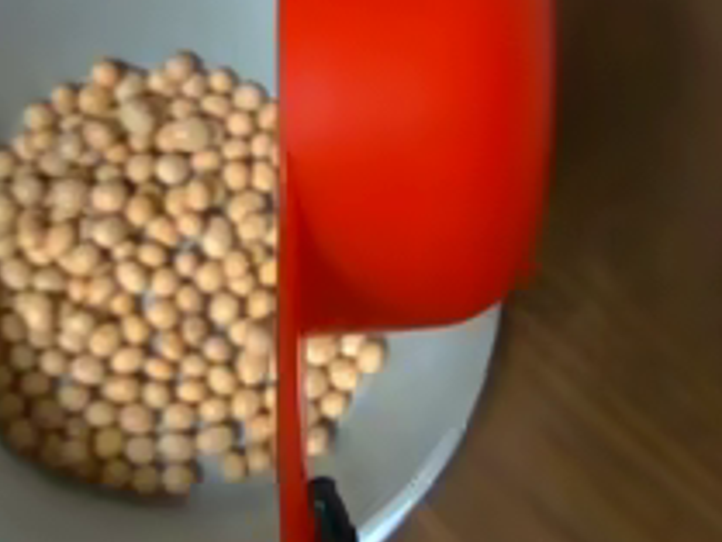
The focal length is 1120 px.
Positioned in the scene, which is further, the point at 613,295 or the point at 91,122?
the point at 613,295

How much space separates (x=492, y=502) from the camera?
28.7cm

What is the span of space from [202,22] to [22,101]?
41 millimetres

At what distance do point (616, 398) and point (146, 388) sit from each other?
0.129 metres

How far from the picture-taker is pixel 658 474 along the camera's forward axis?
0.967 ft

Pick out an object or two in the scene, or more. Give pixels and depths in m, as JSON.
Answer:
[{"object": "red scoop", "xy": [412, 56], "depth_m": 0.115}, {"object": "beans", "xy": [115, 277], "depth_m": 0.229}]

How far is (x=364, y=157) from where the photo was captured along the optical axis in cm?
11.5

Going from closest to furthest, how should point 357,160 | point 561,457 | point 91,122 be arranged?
point 357,160, point 91,122, point 561,457

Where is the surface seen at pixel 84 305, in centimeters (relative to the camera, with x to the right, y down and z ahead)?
(-5.7, 0.7, 22.9)

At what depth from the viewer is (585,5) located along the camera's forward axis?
0.307 metres

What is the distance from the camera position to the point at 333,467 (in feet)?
0.740

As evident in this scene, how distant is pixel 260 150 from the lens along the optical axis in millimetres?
240

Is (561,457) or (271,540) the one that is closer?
(271,540)

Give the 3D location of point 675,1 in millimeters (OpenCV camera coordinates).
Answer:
(84, -72, 312)

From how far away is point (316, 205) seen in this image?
0.380ft

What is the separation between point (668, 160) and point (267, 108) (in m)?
0.120

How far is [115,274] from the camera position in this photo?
0.229 metres
